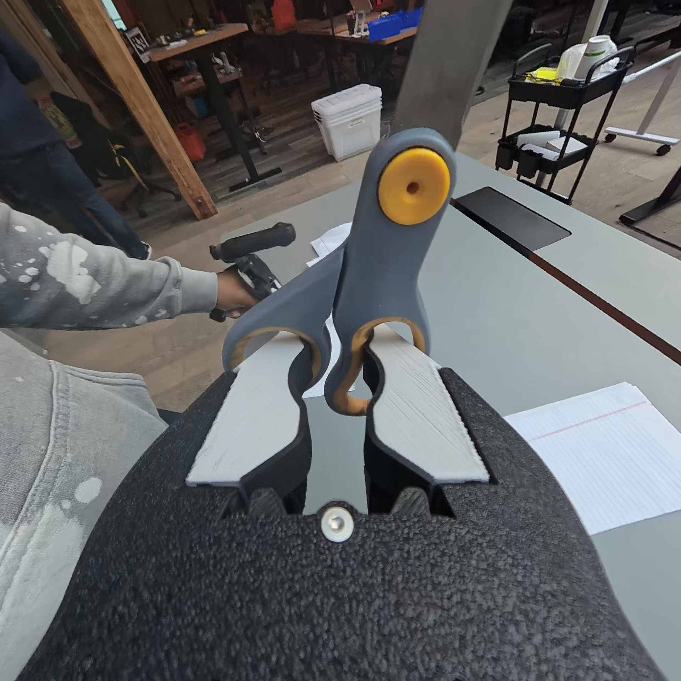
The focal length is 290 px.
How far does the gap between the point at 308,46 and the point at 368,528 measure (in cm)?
653.6

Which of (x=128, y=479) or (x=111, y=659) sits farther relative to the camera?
(x=128, y=479)

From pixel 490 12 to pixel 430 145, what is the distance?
32mm

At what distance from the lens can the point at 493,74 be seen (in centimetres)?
345.9

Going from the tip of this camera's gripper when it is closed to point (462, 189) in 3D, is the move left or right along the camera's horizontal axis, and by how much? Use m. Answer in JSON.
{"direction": "right", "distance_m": 0.314}

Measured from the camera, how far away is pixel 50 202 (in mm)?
1801

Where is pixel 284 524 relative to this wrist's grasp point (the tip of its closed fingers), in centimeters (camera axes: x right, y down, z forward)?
(-1.0, 4.8, -10.1)

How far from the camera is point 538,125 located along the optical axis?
1.578m

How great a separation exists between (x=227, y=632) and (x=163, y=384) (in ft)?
5.847

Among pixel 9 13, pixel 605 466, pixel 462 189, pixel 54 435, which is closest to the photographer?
pixel 54 435

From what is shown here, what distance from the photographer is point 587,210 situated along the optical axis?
5.575ft

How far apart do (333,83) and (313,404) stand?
5.310 meters

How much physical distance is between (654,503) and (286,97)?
6.248m

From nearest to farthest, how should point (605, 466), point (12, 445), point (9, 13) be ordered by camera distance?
point (12, 445), point (605, 466), point (9, 13)

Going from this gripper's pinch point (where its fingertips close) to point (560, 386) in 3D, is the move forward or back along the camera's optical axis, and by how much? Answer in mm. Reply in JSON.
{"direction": "forward", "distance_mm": 243}

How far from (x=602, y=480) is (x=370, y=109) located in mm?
3128

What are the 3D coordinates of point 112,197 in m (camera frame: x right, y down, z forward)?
(-2.777, -1.737, 3.477)

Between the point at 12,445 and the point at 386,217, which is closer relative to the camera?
the point at 386,217

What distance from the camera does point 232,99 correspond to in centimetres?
433.3

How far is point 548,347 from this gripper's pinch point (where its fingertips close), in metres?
0.423

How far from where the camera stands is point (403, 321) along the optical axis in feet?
0.337

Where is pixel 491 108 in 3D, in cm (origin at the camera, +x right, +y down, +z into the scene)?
(151.3, -232.1, 285.7)

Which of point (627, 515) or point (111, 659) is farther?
point (627, 515)

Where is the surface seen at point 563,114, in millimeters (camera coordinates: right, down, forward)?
(1138, -1156, 1461)

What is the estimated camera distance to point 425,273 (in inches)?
22.82

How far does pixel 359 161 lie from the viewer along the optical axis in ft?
8.904

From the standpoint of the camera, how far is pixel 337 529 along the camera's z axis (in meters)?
0.052
